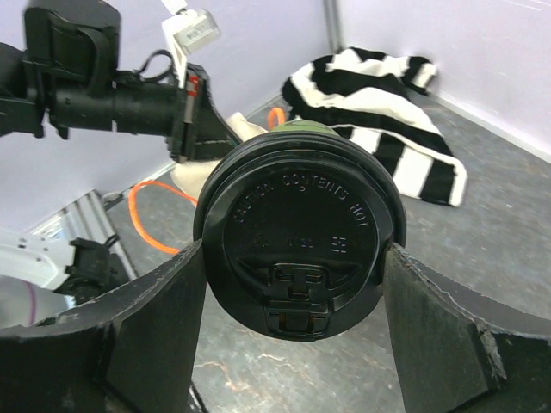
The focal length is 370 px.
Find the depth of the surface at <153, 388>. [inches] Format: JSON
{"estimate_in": 3.7}
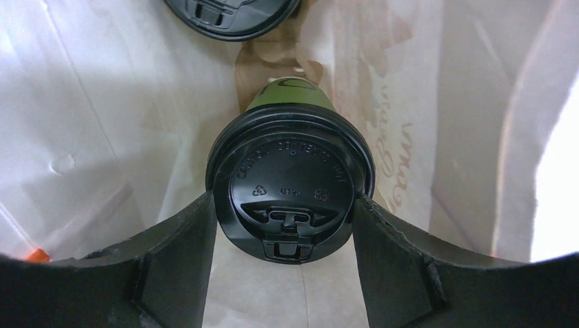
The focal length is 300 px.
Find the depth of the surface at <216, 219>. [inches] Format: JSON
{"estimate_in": 5.4}
